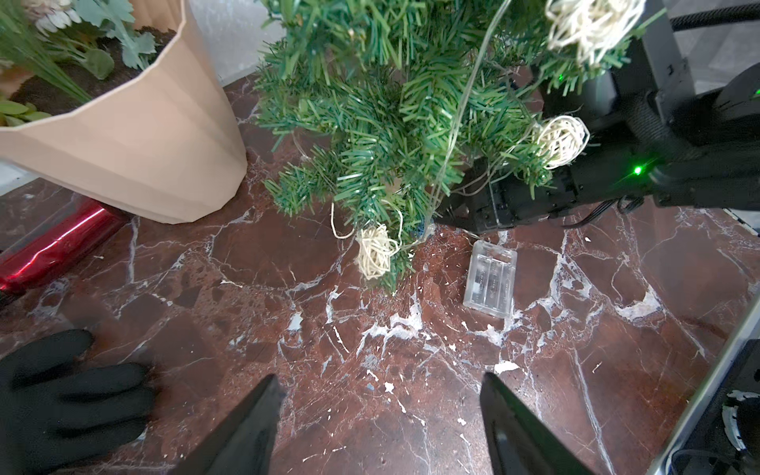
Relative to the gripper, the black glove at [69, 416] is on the left.
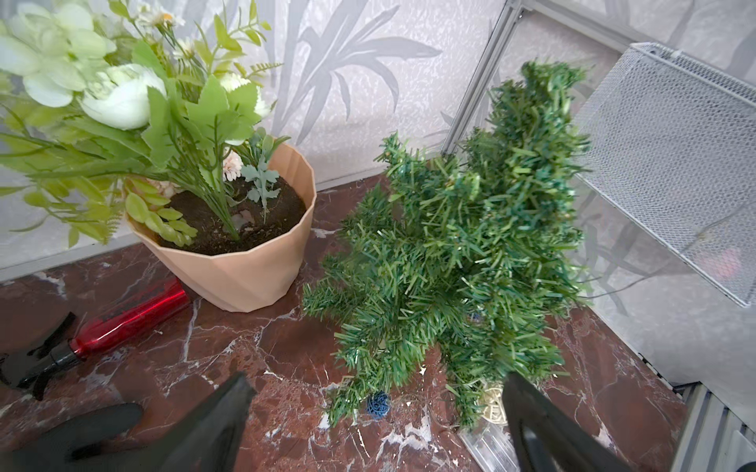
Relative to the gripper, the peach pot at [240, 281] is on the left.
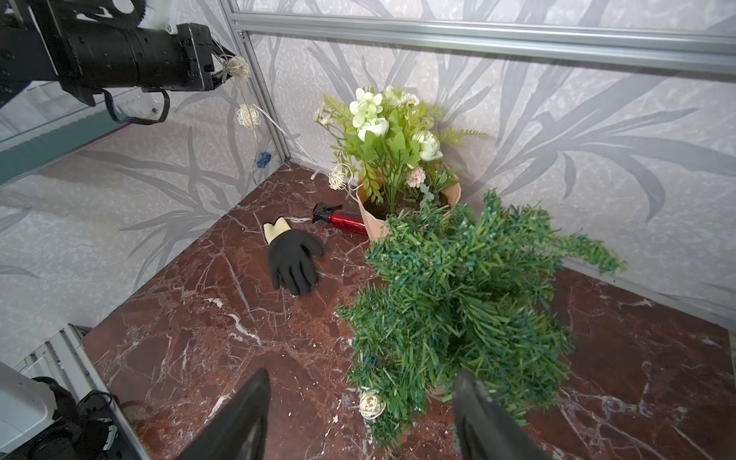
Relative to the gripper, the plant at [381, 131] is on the right.
